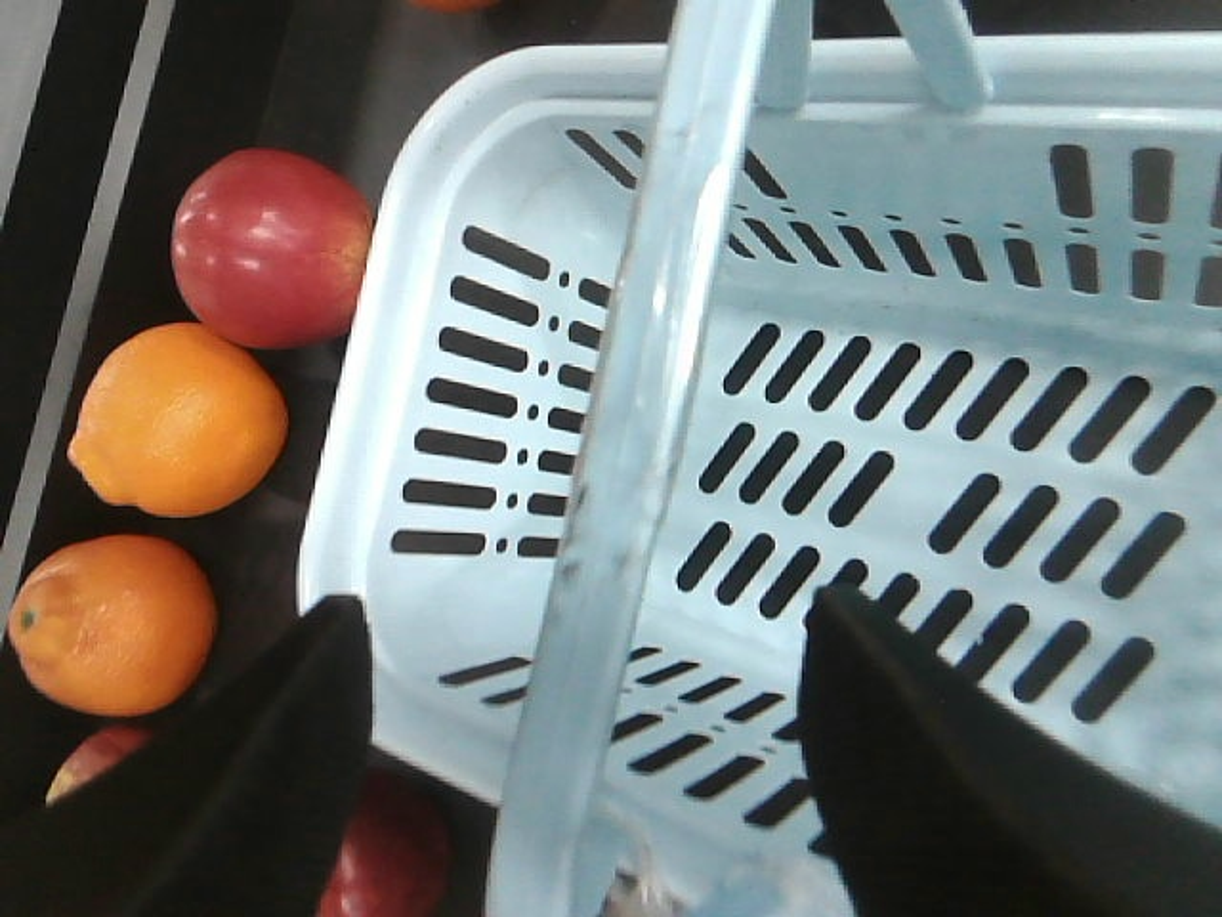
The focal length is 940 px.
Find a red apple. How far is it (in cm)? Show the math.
Position in the image: (273, 245)
Opposite edges: (249, 345), (288, 151)
Apparent size = √((288 − 249)² + (345 − 151)²) = 198 px
Physical size ≈ 9.5 cm
Distance = focal length × physical size / apparent size = 940 × 9.5 / 198 = 45.1 cm
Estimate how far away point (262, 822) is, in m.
0.080
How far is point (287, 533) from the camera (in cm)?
50.3
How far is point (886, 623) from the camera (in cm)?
10.6
